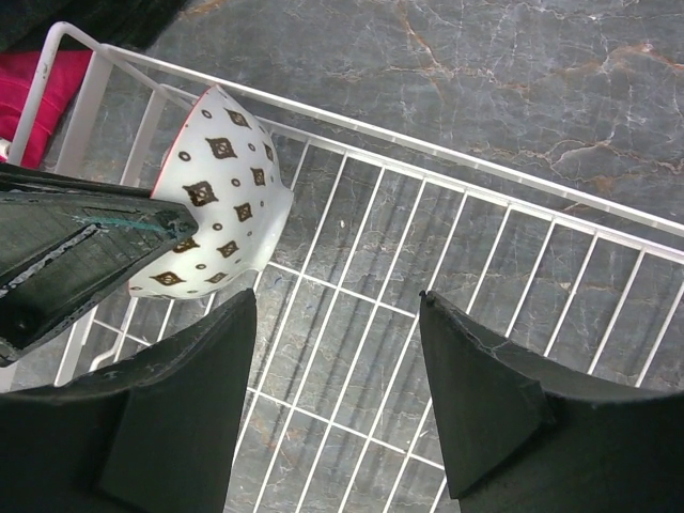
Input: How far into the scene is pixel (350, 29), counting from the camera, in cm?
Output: 30.5 cm.
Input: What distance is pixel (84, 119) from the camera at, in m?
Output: 0.226 m.
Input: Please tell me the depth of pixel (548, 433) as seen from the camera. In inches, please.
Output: 2.3 in.
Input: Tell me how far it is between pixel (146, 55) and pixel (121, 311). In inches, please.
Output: 8.1 in.
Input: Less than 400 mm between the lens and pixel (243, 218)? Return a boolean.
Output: True
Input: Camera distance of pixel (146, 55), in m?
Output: 0.329 m.
